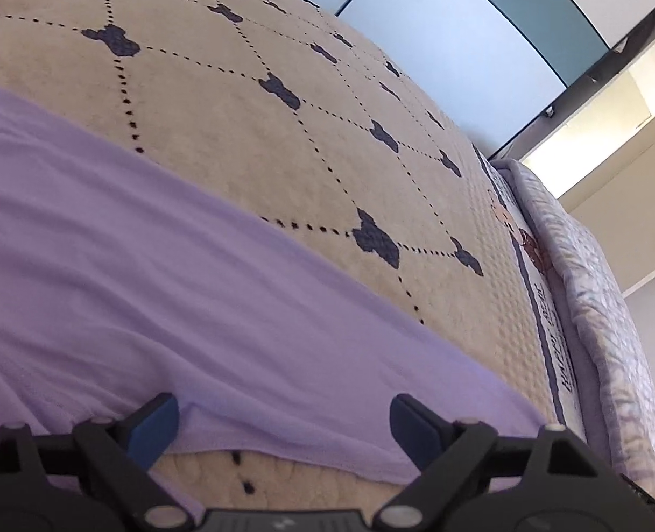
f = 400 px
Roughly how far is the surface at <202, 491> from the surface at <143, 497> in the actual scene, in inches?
3.7 in
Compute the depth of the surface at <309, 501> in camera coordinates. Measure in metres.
0.166 m
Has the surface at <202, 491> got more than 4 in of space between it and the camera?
yes
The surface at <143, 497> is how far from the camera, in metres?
0.058 m
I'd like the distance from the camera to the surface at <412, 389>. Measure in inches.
10.4 in
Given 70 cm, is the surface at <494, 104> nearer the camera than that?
no
